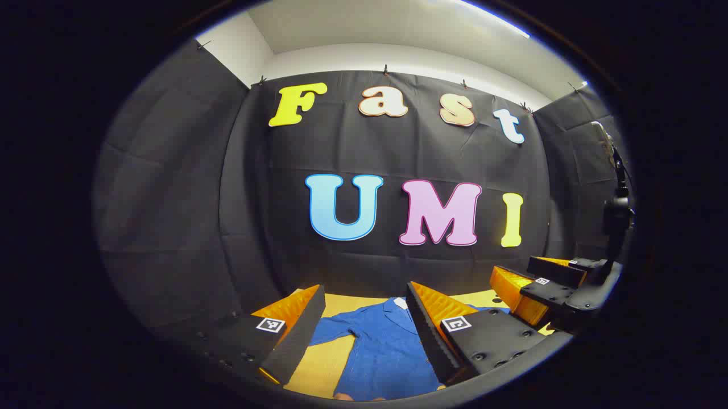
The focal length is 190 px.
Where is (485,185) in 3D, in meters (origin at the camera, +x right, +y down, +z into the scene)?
(0.528, -0.115, 0.644)

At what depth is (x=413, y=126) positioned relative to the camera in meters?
0.675

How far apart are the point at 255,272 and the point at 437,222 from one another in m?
0.907

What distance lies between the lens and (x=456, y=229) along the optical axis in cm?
67.9

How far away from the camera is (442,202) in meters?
0.688

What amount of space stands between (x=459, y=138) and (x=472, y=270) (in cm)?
66.7

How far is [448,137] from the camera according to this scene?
66.9 centimetres

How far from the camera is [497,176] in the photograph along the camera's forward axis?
62.2 cm

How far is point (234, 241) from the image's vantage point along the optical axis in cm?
71.9

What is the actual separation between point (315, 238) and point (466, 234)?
25.25 inches

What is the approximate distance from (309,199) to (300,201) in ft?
0.159

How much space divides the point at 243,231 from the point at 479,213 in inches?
42.43

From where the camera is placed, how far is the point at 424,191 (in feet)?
2.267

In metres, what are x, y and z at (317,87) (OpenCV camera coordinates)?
(-0.239, -0.723, 0.730)

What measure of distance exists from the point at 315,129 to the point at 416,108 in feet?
1.516

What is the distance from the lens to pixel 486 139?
25.16 inches

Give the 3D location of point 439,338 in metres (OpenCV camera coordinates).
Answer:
(0.036, 0.069, 0.058)

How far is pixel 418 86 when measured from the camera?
0.672 metres
